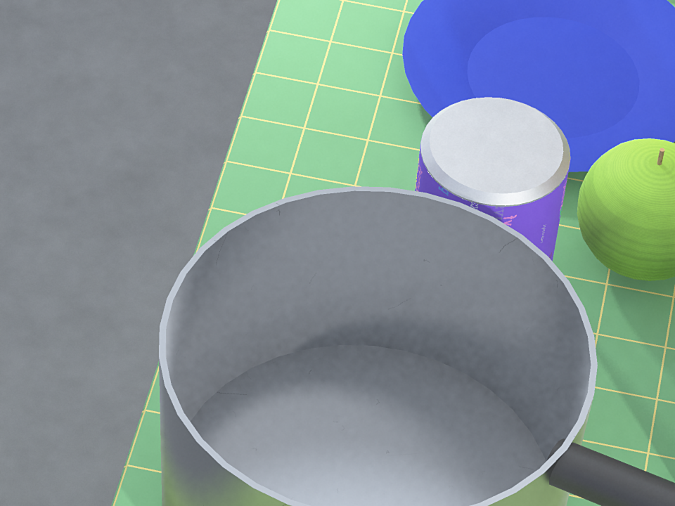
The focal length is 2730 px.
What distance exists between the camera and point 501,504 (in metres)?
1.192

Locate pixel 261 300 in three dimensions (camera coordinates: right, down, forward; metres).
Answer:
(-0.037, 0.023, 1.340)

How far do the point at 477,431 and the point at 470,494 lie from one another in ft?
0.130

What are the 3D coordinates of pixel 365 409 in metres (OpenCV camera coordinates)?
(0.014, 0.078, 1.360)

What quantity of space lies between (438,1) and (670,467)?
1.096ft

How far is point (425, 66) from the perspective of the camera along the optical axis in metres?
1.513

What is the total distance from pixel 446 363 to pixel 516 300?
7.8cm

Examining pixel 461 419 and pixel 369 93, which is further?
pixel 369 93

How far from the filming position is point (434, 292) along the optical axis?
1.350 m

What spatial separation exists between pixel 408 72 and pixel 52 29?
53.98 inches

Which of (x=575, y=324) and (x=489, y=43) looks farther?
(x=489, y=43)

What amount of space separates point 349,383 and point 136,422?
1.139 metres

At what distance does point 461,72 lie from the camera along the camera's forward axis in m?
1.523

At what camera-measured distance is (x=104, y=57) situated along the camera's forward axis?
2.806m

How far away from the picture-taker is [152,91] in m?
2.778

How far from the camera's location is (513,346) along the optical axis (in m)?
1.338

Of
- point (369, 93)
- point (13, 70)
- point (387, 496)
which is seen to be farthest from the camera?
point (13, 70)

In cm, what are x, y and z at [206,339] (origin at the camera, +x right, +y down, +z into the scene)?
(-6.4, 4.2, 132.3)

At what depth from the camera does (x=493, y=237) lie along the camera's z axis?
1.304 metres

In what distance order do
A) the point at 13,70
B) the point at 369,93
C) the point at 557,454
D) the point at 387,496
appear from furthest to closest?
the point at 13,70, the point at 369,93, the point at 387,496, the point at 557,454

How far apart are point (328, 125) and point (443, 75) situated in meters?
0.072

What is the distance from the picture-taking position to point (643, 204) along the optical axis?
1.385 meters

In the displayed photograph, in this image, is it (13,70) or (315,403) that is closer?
(315,403)
